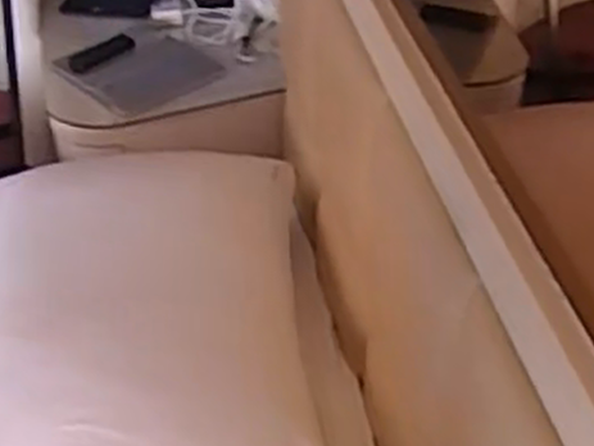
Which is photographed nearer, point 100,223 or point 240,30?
point 100,223

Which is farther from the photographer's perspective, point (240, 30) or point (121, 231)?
point (240, 30)

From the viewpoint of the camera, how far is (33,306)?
3.909 ft

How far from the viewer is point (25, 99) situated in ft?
6.086

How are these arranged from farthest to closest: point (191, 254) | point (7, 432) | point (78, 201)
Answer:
1. point (78, 201)
2. point (191, 254)
3. point (7, 432)

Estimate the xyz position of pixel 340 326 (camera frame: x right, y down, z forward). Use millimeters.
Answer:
(60, 143, 1401)

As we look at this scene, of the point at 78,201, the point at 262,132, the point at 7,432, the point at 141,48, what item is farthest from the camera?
the point at 141,48

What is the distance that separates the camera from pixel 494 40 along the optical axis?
189.4 centimetres

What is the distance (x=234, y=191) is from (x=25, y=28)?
78.1cm

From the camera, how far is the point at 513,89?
172.6cm

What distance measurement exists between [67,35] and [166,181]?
80.6cm

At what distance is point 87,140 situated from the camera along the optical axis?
5.638ft

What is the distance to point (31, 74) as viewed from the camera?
74.01 inches

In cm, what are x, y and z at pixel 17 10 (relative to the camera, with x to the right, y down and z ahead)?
(-53.4, -40.5, 195.8)

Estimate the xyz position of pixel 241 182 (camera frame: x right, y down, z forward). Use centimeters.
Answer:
(-7.6, -5.5, 139.4)

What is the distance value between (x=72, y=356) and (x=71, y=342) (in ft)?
0.064

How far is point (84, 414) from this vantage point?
3.521 feet

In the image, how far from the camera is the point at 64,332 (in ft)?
3.749

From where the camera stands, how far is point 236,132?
5.508ft

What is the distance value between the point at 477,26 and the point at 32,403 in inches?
46.10

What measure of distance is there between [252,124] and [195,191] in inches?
15.56

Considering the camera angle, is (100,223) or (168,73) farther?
(168,73)

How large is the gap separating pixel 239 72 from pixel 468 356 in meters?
1.024
